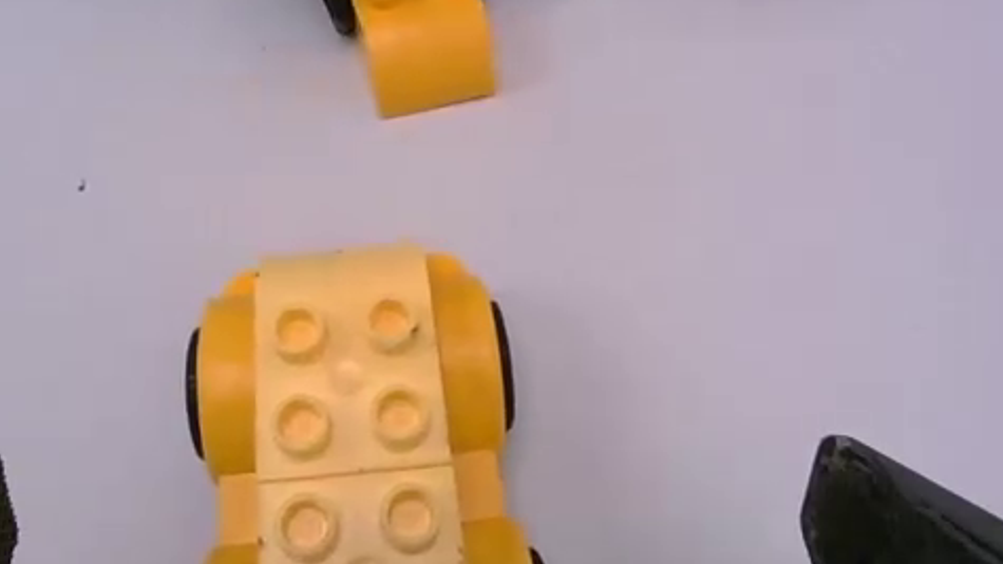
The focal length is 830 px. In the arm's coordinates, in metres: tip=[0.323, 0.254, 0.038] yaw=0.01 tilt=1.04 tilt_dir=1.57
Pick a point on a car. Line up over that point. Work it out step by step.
Car: at (355, 461)
Spot straight below the gripper: (402, 548)
Gap right in the picture ≈ -0.008 m
Gap up in the picture ≈ 0.013 m
Picture right, in the arm's axes = (cos(yaw), sin(yaw)) = (cos(0.01), sin(0.01)) = (1.000, 0.010)
Picture up, in the arm's axes = (-sin(yaw), cos(yaw)) = (-0.010, 1.000)
Move = gap right × picture right + gap up × picture up = -0.008 × (1.000, 0.010) + 0.013 × (-0.010, 1.000) = (-0.008, 0.013) m
Target = tip + move = (0.323, 0.254) + (-0.008, 0.013) = (0.315, 0.267) m
Length of the move = √((-0.008)² + 0.013²) = 0.015 m
Already lined up (within 0.02 m)? 0.015 < 0.02, so yes
